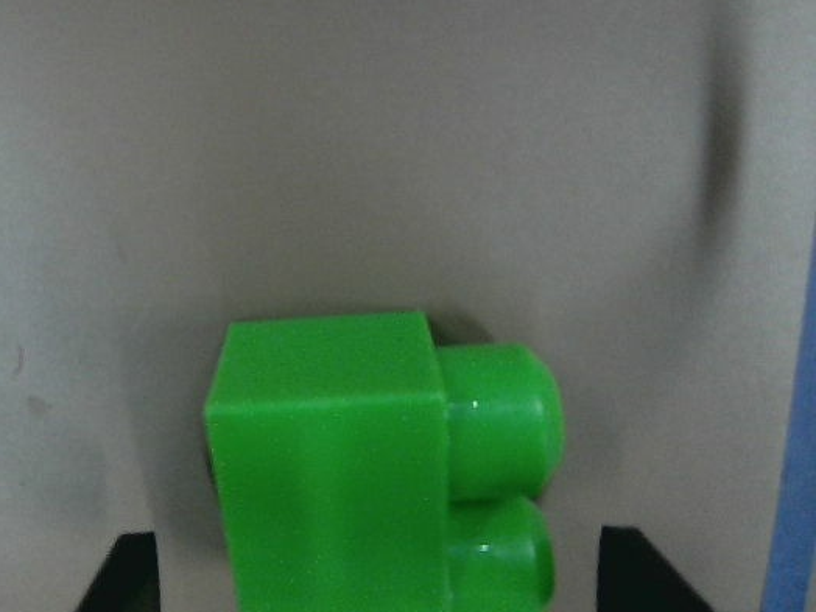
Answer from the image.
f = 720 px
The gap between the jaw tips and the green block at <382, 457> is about 2.1 inches.
